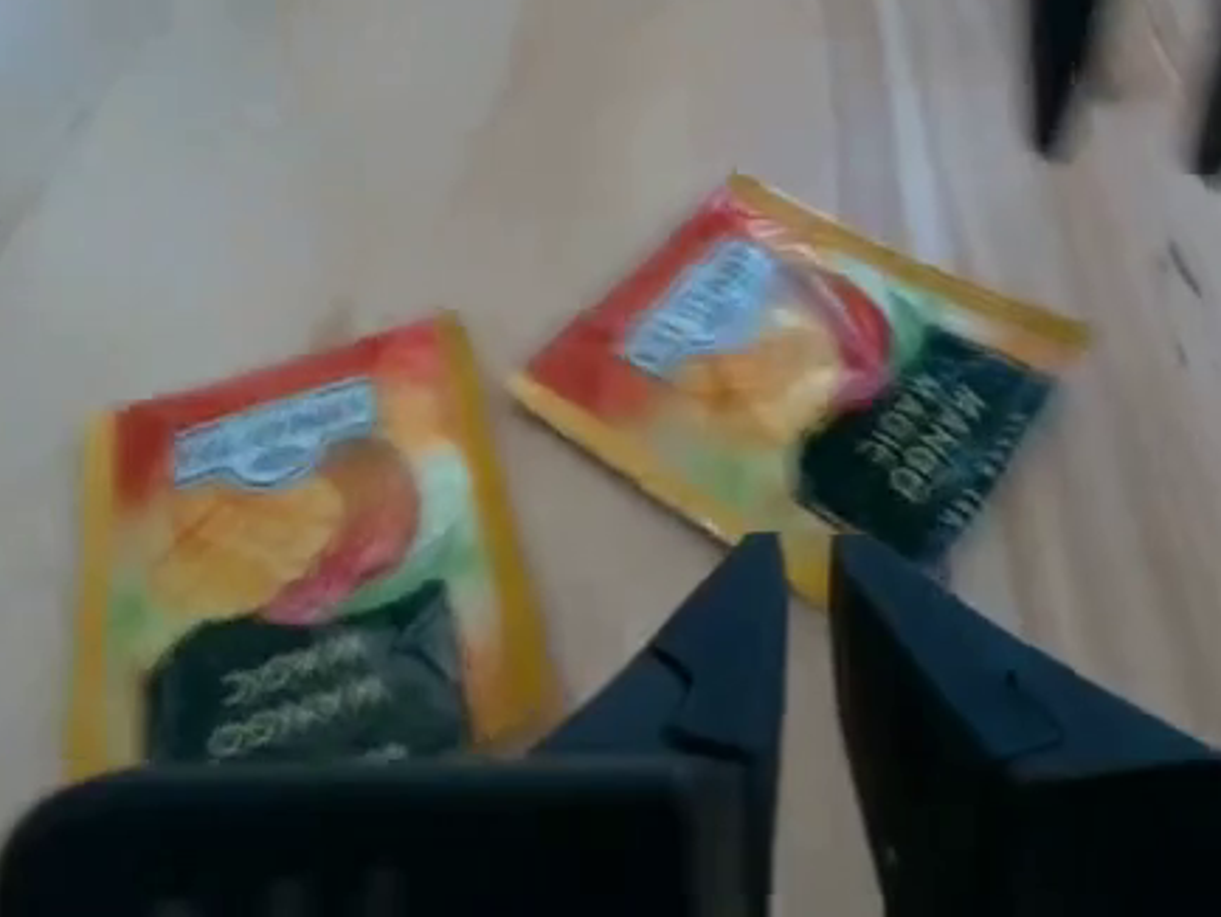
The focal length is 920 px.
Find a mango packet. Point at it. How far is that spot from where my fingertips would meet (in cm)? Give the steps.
Where the fingertips would meet: pixel (821, 568), depth ≈ 10.9 cm
Mango packet: pixel (310, 617), depth ≈ 12.8 cm
Ahead = object depth − fingertip depth = 12.8 − 10.9 = 1.9 cm
Right of the fingertips ≈ -7.0 cm
Down from the fingertips ≈ 1.0 cm
Total distance = √(ahead² + right² + down²) = √(1.9² + (-7.0)² + 1.0²) = 7.3 cm
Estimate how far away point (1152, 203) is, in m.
0.179
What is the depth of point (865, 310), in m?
0.160
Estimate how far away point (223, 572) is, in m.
0.133
